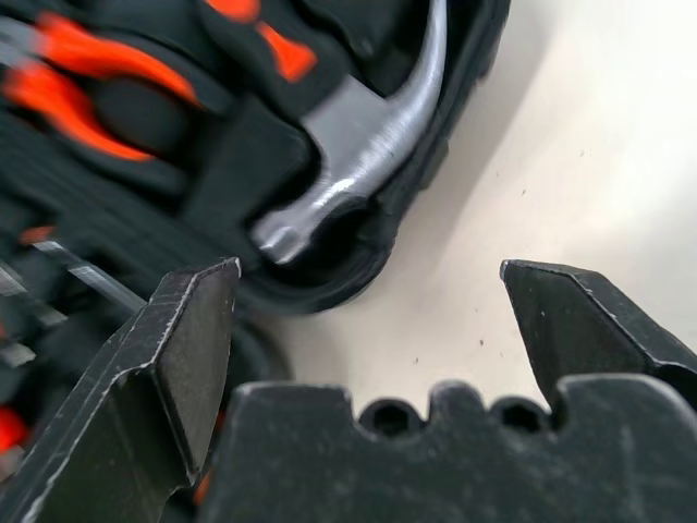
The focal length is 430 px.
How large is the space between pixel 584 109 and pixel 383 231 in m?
0.079

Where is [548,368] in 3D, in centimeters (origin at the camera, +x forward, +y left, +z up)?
(8.6, -4.1, -2.2)

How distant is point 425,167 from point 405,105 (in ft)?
0.065

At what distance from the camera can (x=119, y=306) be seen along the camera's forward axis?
14.7 cm

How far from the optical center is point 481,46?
0.441 ft

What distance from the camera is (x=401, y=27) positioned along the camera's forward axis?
14.1 centimetres

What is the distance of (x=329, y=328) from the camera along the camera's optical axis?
5.96 inches

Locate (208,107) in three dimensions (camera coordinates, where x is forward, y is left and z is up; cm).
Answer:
(15.0, 4.7, 5.2)

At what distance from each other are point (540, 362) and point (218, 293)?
0.068 meters

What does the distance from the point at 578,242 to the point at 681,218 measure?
2.9 centimetres

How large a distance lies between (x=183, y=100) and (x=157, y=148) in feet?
0.065

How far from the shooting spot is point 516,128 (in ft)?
0.482

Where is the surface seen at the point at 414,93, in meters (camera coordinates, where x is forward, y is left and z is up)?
(0.131, -0.021, 0.050)

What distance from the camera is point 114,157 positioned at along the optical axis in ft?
0.509

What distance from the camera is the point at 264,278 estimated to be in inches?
5.59

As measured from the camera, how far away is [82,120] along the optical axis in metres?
0.158

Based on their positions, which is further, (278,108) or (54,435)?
(278,108)

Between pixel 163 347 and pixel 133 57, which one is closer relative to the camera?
pixel 163 347

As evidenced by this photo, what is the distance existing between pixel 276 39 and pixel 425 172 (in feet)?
0.224

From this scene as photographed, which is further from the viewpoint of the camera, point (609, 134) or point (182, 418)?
point (609, 134)

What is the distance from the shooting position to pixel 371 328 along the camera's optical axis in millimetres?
148
